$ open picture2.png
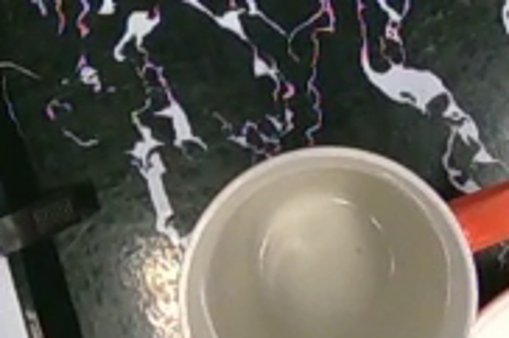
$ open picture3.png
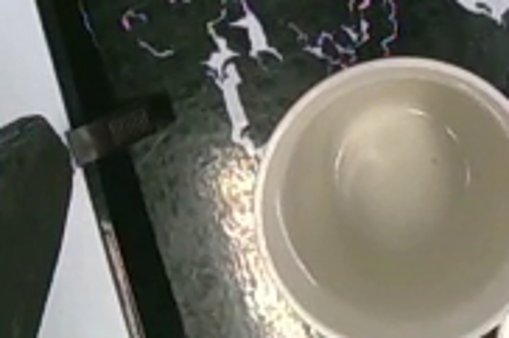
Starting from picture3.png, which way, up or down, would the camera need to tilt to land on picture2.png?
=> up
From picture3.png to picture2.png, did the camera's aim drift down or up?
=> up
